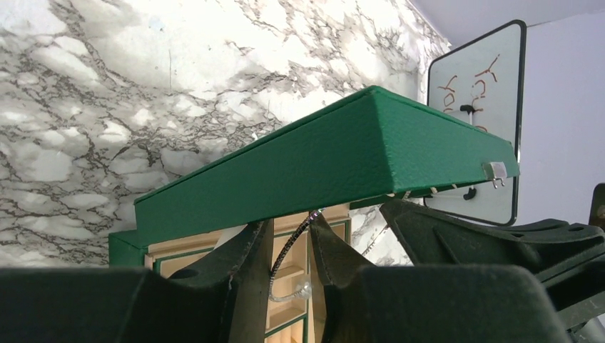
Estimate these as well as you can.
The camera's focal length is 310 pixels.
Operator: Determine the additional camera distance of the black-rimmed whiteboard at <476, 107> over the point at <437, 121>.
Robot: 39 cm
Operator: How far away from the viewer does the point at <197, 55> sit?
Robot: 27 cm
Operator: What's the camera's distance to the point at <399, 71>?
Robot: 58 cm
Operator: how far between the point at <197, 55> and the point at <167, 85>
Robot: 4 cm
